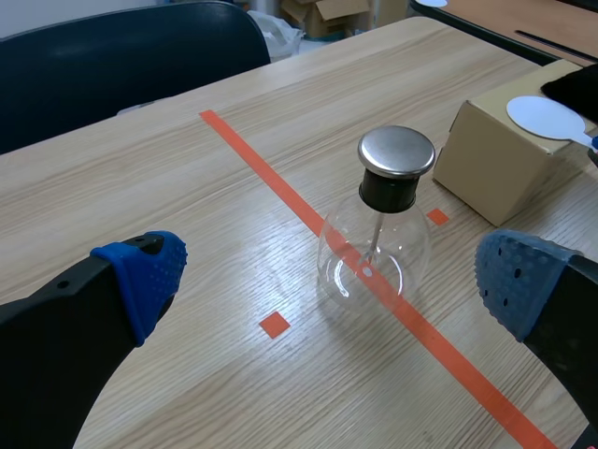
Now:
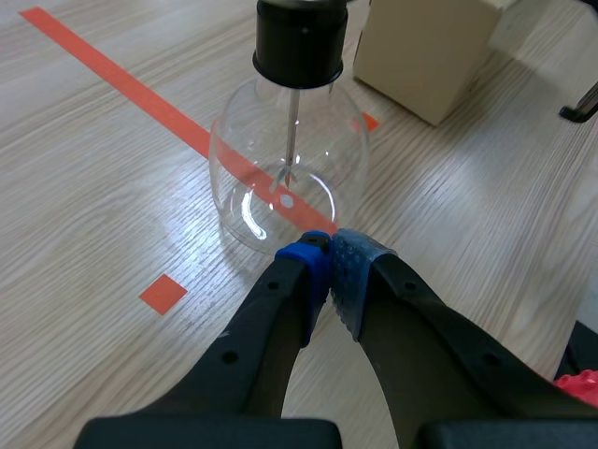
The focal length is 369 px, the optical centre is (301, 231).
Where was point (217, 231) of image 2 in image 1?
[315, 287]
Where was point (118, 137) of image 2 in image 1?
[255, 209]
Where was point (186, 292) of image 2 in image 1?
[289, 326]
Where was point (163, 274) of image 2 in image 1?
[276, 311]
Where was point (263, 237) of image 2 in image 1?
[347, 296]
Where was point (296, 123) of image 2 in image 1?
[381, 230]
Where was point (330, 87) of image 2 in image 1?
[405, 212]
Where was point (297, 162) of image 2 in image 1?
[378, 250]
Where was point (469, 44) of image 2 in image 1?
[525, 172]
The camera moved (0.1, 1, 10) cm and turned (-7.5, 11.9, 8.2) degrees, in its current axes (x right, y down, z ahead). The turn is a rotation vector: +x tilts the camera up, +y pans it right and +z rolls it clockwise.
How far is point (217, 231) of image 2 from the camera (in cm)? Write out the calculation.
Same point in image 1: (315, 287)
Lens distortion: small
With the camera's turn undone = (315, 287) rotated by (7.5, -11.9, -8.2) degrees = (243, 242)
Shift in x = 243 - 217 = 26 px
Pixels from centre = 243 - 301 = -58 px
Depth = (focal length * move right - pixels from centre * move ahead) / shift = (369 * 0.1 - (-58) * 10) / 26 = (36.9 - (-580)) / 26 = 616.9 / 26 = 23.7 cm
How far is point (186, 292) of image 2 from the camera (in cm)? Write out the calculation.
Same point in image 1: (289, 326)
Lens distortion: small
With the camera's turn undone = (289, 326) rotated by (7.5, -11.9, -8.2) degrees = (223, 284)
Shift in x = 223 - 186 = 37 px
Pixels from centre = 223 - 301 = -78 px
Depth = (focal length * move right - pixels from centre * move ahead) / shift = (369 * 0.1 - (-78) * 10) / 37 = (36.9 - (-780)) / 37 = 816.9 / 37 = 22.1 cm
